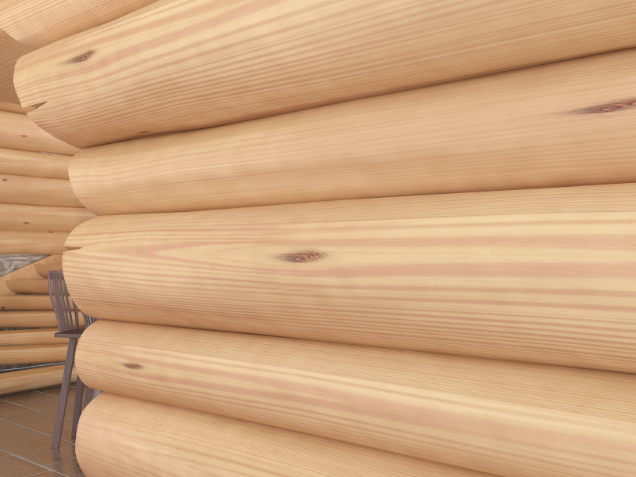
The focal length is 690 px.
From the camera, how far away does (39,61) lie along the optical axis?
9.94 ft

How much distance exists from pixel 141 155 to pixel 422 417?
1.60 m

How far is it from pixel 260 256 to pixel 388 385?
575 mm

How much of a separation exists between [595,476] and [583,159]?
2.41 ft

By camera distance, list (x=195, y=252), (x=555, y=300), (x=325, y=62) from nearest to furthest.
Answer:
(x=555, y=300), (x=325, y=62), (x=195, y=252)

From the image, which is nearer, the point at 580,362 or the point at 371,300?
the point at 580,362

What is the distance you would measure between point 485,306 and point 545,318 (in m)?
0.15

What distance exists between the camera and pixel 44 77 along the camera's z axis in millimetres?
2972

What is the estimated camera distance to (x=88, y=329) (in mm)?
2934

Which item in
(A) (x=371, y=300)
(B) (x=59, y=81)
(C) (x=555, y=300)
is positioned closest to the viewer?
(C) (x=555, y=300)

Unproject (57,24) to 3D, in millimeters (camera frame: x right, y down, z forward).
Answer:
(-1207, -991, 3183)

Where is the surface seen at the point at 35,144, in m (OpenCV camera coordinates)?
(-3.56, -1.19, 8.64)

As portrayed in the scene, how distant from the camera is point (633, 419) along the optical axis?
5.00ft

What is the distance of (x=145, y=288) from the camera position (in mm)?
2542

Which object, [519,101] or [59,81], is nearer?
[519,101]

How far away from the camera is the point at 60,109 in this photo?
9.70ft

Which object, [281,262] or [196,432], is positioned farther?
[196,432]

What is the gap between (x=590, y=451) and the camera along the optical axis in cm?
155

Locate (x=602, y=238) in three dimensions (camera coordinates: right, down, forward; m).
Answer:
(0.62, 0.00, 1.53)

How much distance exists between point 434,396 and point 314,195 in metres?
0.78

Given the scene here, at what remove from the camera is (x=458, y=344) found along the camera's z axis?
183cm

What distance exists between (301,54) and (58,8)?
5.27 feet

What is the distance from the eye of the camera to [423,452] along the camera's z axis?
1.88 meters
